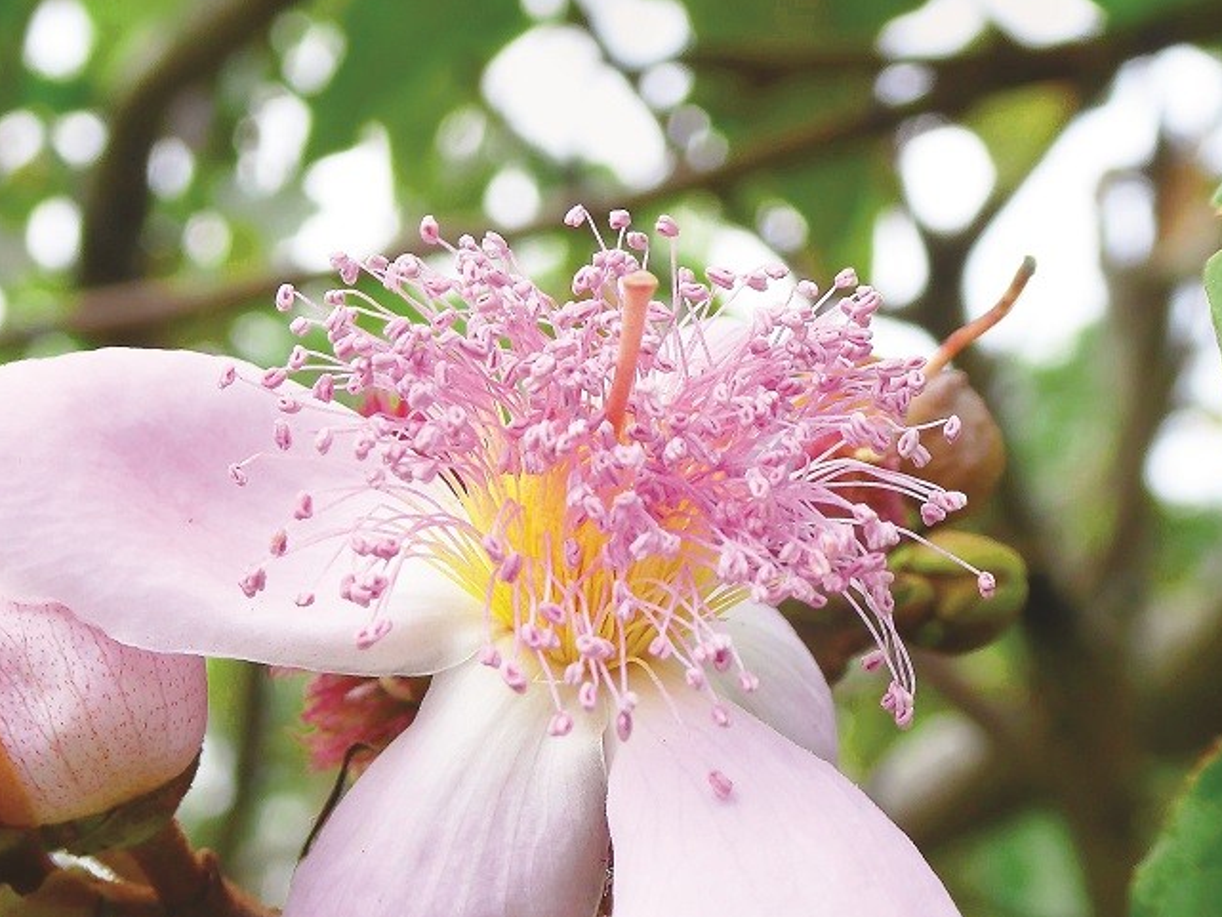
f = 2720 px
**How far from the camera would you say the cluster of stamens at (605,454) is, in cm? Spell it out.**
eleven centimetres

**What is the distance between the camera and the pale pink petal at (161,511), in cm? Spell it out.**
eleven centimetres

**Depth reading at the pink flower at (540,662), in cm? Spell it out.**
eleven centimetres

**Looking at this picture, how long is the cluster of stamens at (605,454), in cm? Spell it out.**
three centimetres

